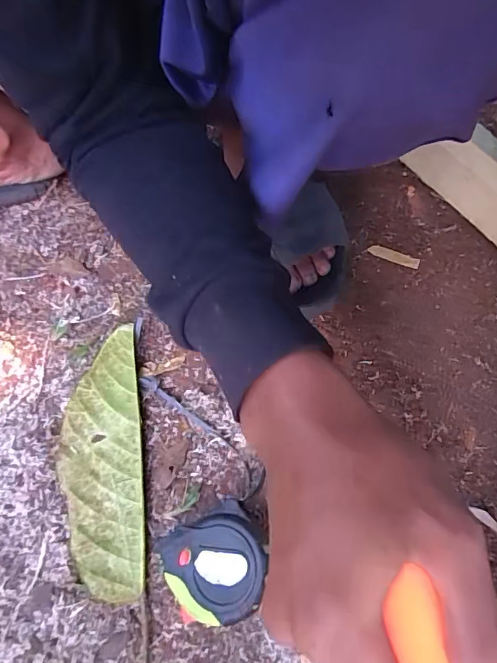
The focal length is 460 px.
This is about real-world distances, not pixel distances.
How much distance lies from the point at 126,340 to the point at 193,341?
25.0cm

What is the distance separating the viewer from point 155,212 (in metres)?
0.264

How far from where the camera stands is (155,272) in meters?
0.263

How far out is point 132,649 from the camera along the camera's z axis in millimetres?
375

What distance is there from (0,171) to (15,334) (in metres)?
0.192

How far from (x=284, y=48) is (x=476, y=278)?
15.01 inches

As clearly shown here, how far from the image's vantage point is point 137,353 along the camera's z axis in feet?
1.571

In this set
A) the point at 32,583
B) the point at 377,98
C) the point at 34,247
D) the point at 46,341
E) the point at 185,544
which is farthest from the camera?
the point at 34,247

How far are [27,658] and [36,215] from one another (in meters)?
0.454

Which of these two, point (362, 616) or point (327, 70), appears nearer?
point (362, 616)

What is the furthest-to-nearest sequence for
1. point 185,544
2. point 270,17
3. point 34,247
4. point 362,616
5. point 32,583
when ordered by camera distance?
point 34,247
point 32,583
point 185,544
point 270,17
point 362,616

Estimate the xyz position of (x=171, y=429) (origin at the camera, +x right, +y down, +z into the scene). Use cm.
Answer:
(-7.0, 9.2, 44.8)

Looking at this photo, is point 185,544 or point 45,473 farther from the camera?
point 45,473

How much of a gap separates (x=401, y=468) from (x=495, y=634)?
60 millimetres

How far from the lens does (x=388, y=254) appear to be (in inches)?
20.06

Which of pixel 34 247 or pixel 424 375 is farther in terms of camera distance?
pixel 34 247

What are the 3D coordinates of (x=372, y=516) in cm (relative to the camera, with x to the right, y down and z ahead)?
(4.5, 6.6, 16.1)

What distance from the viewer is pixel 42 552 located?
1.363 ft

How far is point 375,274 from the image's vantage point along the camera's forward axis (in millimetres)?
499

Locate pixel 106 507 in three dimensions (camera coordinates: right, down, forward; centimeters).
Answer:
(-12.1, 15.2, 41.7)

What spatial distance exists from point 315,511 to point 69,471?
327 millimetres

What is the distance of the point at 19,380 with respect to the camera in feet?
1.611

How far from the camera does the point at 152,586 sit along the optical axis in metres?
0.395
